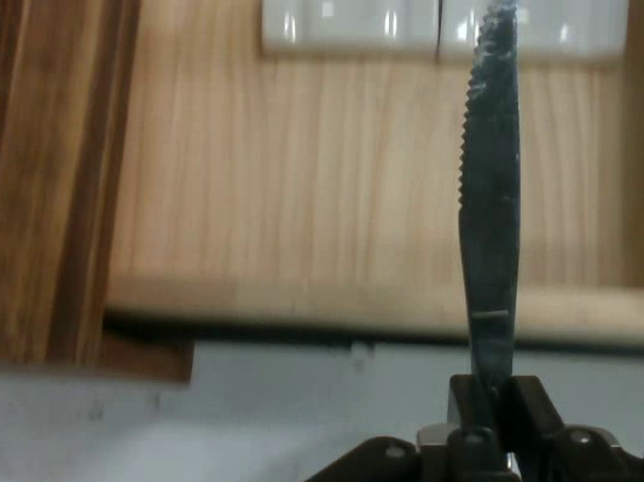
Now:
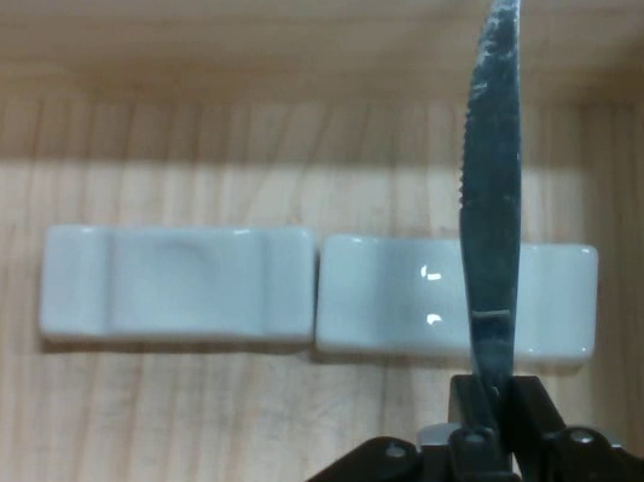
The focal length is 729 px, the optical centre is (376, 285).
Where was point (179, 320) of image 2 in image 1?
[350, 36]
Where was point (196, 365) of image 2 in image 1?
[357, 72]
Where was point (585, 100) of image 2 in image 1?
out of view
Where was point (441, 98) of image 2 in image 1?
out of view
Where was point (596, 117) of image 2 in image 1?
out of view
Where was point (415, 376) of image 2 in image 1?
hidden
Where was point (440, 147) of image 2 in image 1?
out of view
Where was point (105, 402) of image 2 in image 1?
[300, 95]
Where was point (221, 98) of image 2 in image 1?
out of view
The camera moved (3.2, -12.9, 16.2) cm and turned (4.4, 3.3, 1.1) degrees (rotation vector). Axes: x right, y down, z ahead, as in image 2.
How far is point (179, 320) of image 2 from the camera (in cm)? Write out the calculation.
Match in image 1: (350, 36)
Lens distortion: small
Without the rotation = (350, 36) rotated by (-4.4, -3.3, -1.1) degrees = (305, 97)
Shift in y = 97 - 320 = -223 px
Pixels from centre = 97 - 285 = -188 px
Depth = (focal length · move down - pixels from centre · move ahead) / shift = (729 · (-12.9) - (-188) · 16.2) / (-223) = (-9404.1 - (-3045.6)) / (-223) = -6358.5 / (-223) = 28.5 cm
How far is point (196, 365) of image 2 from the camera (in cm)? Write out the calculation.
Match in image 1: (357, 72)
Lens distortion: small
Without the rotation = (357, 72) rotated by (-4.4, -3.3, -1.1) degrees = (312, 132)
Shift in y = 132 - 365 = -233 px
Pixels from centre = 132 - 285 = -153 px
Depth = (focal length · move down - pixels from centre · move ahead) / shift = (729 · (-12.9) - (-153) · 16.2) / (-233) = (-9404.1 - (-2478.6)) / (-233) = -6925.5 / (-233) = 29.7 cm
